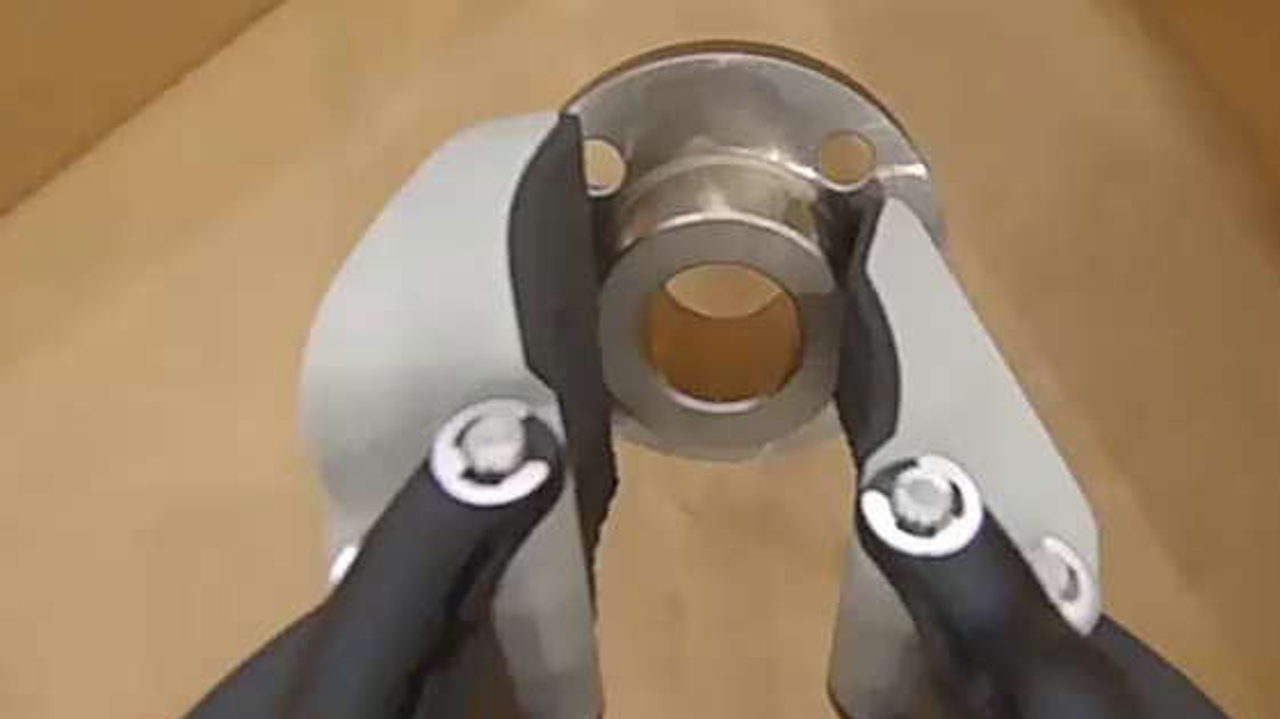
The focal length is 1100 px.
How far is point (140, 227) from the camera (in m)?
0.201
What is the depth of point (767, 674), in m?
0.183
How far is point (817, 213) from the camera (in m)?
0.126
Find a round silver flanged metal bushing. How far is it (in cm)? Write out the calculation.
Pixel: (742, 165)
Edges: (741, 44), (789, 440)
Size in pixels = √((789 − 741)² + (440 − 44)²) = 399 px
True size ≈ 4.8 cm
Depth = focal length × true size / size in pixels = 1100 × 4.8 / 399 = 13.2 cm
